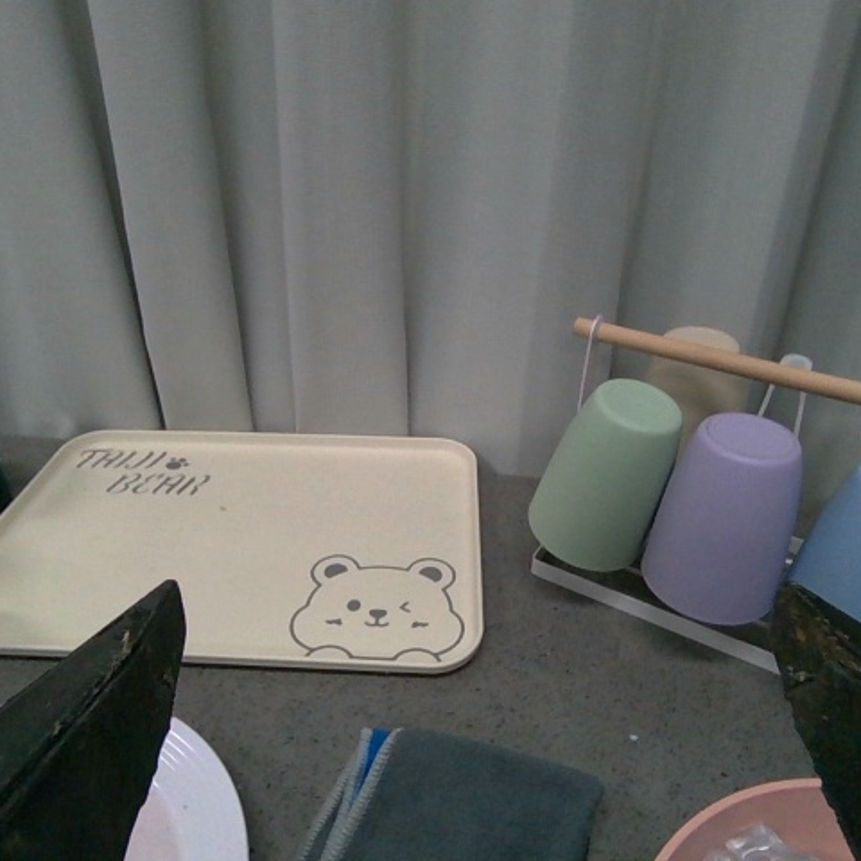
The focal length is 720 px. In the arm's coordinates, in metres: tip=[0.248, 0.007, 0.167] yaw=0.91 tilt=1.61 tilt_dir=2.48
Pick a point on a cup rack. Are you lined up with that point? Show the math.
Cup rack: at (763, 372)
Going straight down, the gripper lands: below the image
Offset right in the image ~ 0.214 m
Offset up in the image ~ 0.341 m
Image right, in the arm's axes = (cos(yaw), sin(yaw)) = (cos(0.91), sin(0.91)) = (0.614, 0.790)
Image up, in the arm's axes = (-sin(yaw), cos(yaw)) = (-0.790, 0.614)
Move = offset right * image right + offset up * image up = 0.214 * (0.614, 0.790) + 0.341 * (-0.790, 0.614) = (-0.138, 0.378) m
New position = tip + move = (0.248, 0.007) + (-0.138, 0.378) = (0.110, 0.385) m
Distance to move = sqrt((-0.138)**2 + 0.378**2) = 0.402 m
Lined up (within 0.02 m)? 0.402 >= 0.02, so no
